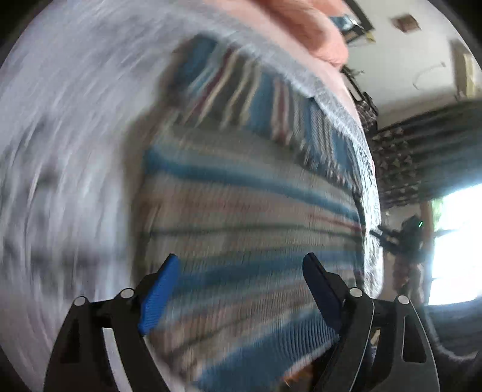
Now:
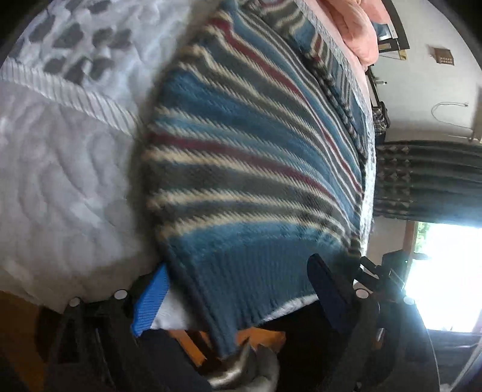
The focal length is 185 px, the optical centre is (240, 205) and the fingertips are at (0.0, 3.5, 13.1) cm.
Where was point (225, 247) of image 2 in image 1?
[228, 363]
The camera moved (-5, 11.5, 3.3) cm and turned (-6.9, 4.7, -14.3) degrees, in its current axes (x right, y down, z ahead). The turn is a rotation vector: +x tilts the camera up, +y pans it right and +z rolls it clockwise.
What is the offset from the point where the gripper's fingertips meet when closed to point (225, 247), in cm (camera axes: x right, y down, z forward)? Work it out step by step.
Match in image 1: (228, 363)
Lens distortion: too large to triangulate
Estimated depth ≈ 13.1 cm
Right of the camera = (x - centre x) · depth / focal length = (225 - 240) · 13.1 / 185 = -1.1 cm
Down from the camera = (y - centre y) · depth / focal length = (247 - 205) · 13.1 / 185 = 3.0 cm
From the fingertips = (right, down, depth) - fingertips = (-1.1, 3.0, 13.1) - (0.0, 3.5, 13.1) = (-1.1, -0.5, 0.0) cm
Between the fingers? yes
